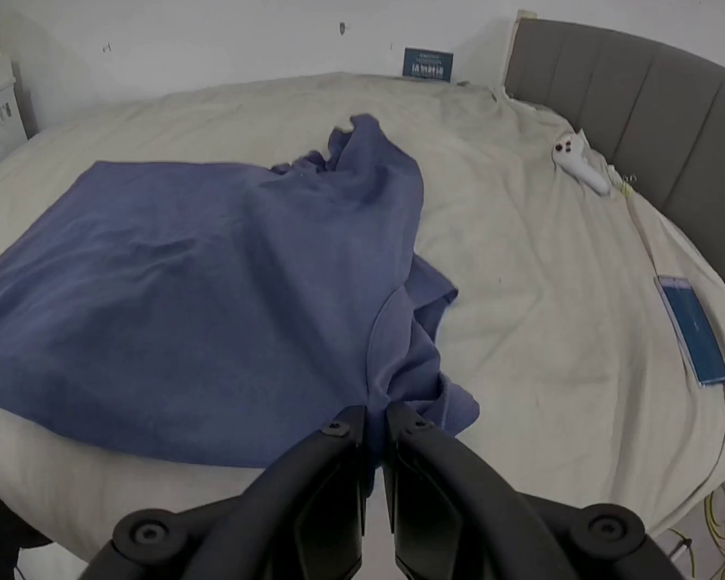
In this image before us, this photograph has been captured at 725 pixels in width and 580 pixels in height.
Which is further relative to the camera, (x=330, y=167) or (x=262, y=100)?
(x=262, y=100)

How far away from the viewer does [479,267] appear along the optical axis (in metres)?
0.27

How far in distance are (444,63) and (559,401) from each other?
1142mm

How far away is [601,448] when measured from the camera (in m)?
0.16

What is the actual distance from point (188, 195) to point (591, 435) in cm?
45.3

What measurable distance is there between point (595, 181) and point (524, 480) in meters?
0.46

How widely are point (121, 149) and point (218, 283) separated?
51.8cm

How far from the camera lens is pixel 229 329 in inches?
8.11

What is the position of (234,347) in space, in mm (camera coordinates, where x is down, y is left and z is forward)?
(40, 88, 199)

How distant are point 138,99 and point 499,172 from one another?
4.443 ft

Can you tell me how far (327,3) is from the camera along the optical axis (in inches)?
28.51

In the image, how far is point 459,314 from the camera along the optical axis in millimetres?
240

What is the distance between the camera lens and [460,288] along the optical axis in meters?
0.26

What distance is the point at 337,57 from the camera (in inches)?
34.30

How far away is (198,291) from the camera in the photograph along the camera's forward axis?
8.64 inches

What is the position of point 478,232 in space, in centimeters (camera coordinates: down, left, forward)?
(-6.0, -12.1, 30.6)

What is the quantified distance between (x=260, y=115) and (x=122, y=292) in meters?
0.48

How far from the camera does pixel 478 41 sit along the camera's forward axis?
31.91 inches

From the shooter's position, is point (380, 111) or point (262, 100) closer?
point (380, 111)

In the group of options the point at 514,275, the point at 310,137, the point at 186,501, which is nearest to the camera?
the point at 186,501

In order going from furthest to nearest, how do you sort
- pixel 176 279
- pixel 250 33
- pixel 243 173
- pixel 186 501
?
pixel 250 33 > pixel 243 173 > pixel 176 279 > pixel 186 501

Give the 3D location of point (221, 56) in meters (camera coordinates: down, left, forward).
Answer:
(-0.822, 0.522, 0.824)

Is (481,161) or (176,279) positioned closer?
(176,279)
